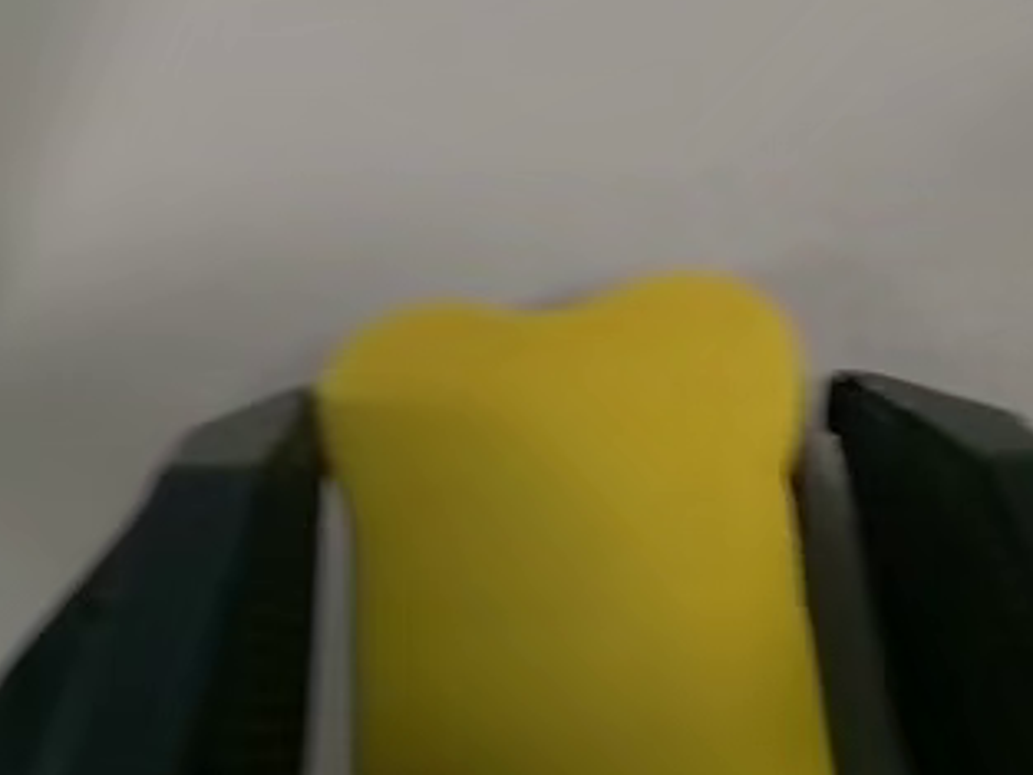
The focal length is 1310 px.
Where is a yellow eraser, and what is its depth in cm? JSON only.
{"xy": [572, 648], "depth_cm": 8.8}
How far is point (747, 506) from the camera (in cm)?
9.3
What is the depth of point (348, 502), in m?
0.095
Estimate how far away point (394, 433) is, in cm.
9.6
